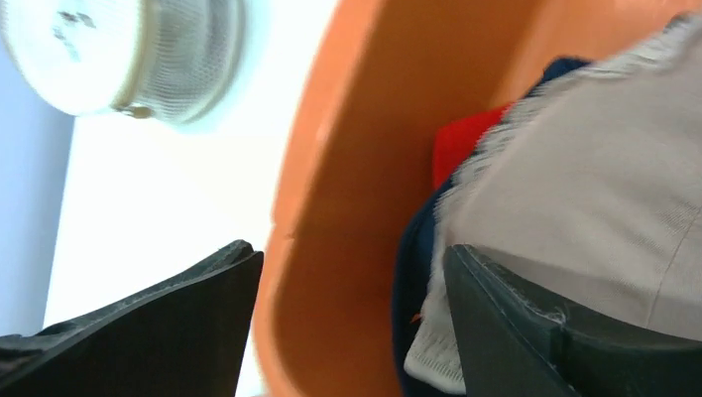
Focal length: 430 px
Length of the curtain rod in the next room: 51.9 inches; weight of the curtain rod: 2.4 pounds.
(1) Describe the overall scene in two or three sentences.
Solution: An orange plastic container holding folded or bundled fabric in grey-beige, navy and red sits on a white surface. A round white object with mesh sides is at the upper left, and two dark gripper fingers reach in from the bottom of the view.
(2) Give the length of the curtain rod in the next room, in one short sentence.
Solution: The curtain rod in the next room is 51.9 inches long.
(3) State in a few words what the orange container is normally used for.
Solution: Holding or storing items
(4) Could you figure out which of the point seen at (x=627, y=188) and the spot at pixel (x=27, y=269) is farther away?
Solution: spot at pixel (x=27, y=269)
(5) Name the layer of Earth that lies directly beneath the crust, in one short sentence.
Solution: The mantle lies directly beneath Earth's crust.
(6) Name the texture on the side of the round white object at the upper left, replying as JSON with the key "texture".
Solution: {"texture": "mesh"}
